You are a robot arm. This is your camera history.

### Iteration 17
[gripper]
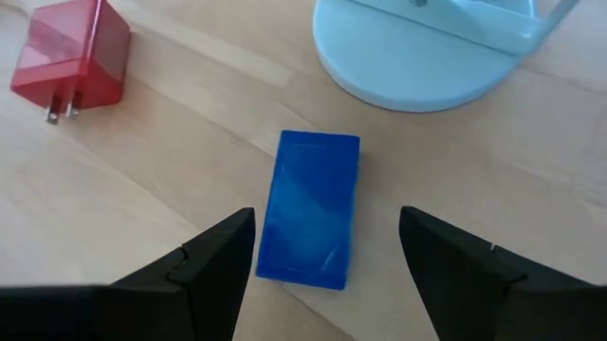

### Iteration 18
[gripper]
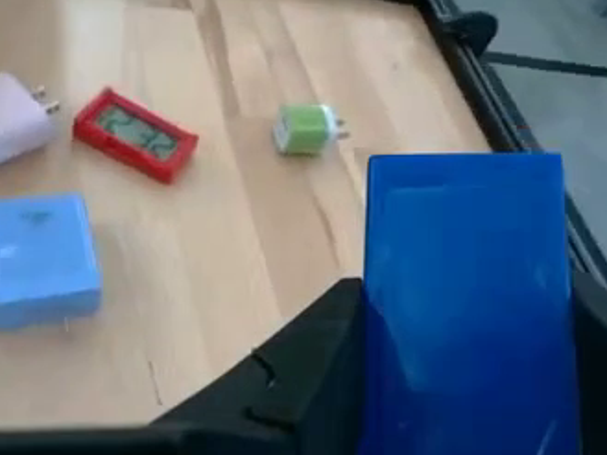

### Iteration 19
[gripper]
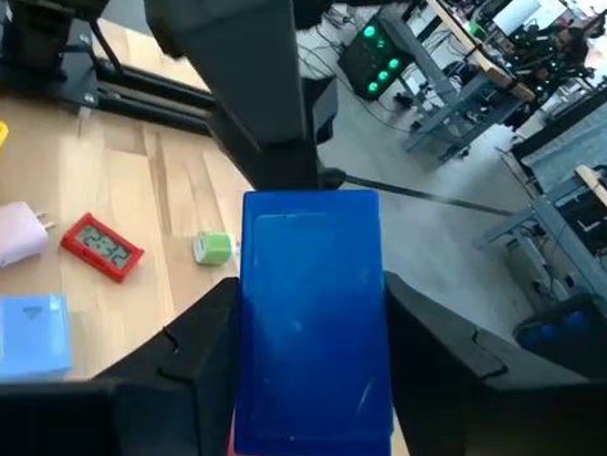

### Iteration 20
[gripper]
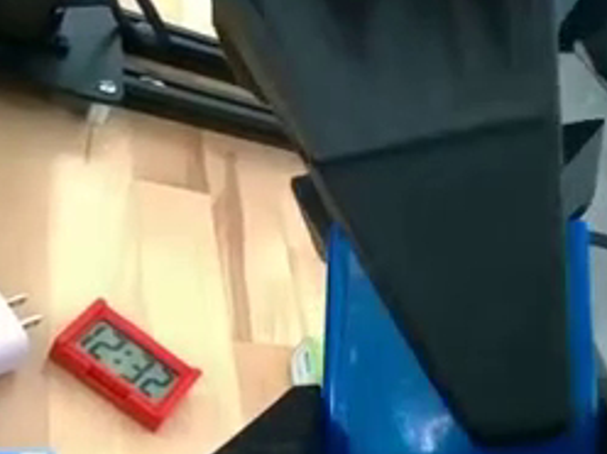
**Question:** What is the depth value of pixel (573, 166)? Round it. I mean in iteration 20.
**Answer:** It's about 15 cm away.

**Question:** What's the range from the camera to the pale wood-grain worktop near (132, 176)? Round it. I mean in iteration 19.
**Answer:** About 43 cm.

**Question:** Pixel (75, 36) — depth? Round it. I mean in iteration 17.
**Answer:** 16 cm from the camera.

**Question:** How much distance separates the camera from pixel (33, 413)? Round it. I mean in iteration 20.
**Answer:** 36 cm.

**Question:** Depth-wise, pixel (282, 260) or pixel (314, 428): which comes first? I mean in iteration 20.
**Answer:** It looks like pixel (314, 428) is nearer.

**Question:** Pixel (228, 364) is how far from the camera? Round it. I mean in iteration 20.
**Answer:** I'd say 42 cm.

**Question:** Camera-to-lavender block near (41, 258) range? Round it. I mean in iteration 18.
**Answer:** Around 31 cm.

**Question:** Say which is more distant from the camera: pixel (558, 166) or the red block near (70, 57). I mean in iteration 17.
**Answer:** The red block near (70, 57) is further away.

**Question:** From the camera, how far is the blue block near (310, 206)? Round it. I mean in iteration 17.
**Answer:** It's 12 cm away.

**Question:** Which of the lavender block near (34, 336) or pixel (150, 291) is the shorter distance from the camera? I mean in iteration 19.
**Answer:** The lavender block near (34, 336), I think.

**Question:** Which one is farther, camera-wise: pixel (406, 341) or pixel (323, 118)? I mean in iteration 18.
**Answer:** Pixel (323, 118) is farther.

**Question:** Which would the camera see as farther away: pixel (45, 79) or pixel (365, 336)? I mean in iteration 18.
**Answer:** Pixel (45, 79), by depth.

